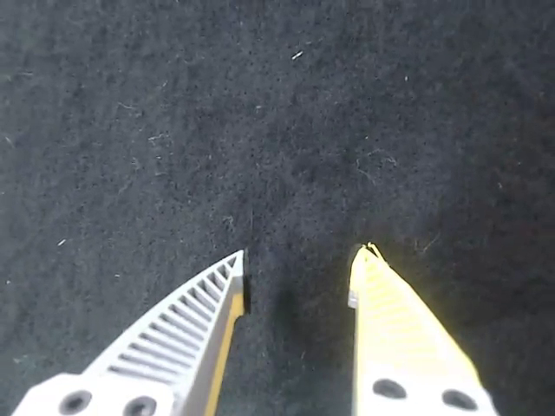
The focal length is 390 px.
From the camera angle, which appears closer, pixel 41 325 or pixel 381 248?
pixel 381 248

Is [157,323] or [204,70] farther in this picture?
[204,70]

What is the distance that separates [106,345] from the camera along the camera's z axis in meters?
0.146

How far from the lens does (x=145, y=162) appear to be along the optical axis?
0.154m

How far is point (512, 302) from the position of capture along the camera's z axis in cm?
12.3

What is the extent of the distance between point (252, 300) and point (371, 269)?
0.045 metres

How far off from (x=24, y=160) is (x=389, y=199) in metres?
0.147

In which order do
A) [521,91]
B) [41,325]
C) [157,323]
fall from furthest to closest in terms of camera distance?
[41,325]
[521,91]
[157,323]

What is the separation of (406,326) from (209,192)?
8.3 centimetres

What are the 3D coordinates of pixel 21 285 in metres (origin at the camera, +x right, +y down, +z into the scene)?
(-0.098, 0.033, 0.157)

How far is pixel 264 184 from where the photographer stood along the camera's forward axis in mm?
143

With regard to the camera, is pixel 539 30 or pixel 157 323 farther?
pixel 539 30

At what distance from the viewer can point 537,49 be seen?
132 mm

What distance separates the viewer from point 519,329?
12.2cm

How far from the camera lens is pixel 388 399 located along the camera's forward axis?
0.071m

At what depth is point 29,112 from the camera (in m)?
0.168

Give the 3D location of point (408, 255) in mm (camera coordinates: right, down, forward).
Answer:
(47, 17, 131)

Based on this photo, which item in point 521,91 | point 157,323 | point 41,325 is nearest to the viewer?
point 157,323

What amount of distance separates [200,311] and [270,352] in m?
0.045

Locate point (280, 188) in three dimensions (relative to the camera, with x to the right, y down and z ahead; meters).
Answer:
(0.004, -0.005, 0.142)

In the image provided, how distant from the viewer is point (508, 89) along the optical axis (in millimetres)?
132

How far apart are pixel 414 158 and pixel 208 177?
7.3cm

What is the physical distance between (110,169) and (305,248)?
83 mm
